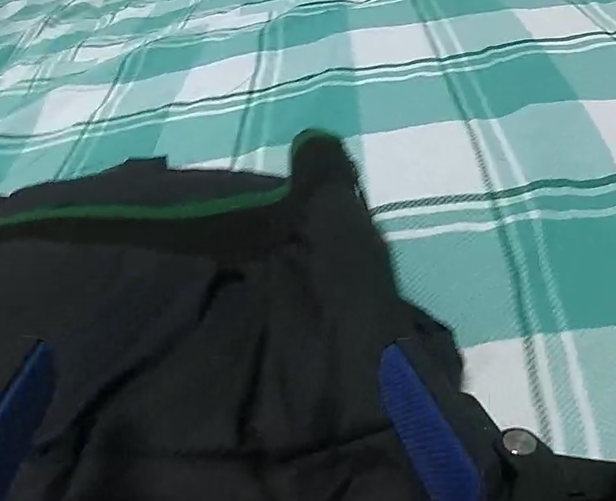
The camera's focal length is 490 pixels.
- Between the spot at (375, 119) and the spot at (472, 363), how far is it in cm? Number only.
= 20.9
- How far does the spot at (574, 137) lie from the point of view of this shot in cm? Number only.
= 30.4
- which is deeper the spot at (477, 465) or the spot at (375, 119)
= spot at (375, 119)
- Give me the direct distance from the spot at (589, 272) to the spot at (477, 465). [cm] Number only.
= 21.3
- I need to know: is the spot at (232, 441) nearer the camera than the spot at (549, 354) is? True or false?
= true
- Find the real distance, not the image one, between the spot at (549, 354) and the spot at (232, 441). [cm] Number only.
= 16.1
